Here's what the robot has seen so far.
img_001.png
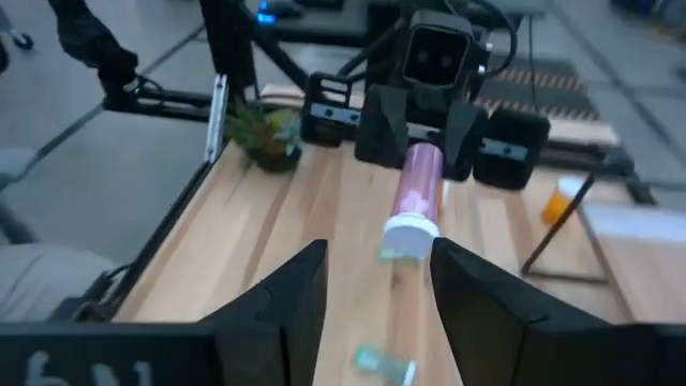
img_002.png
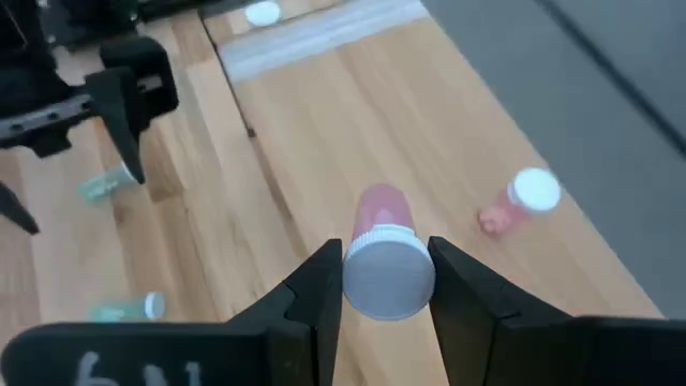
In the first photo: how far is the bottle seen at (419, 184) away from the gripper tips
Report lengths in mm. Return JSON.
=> {"value_mm": 76}
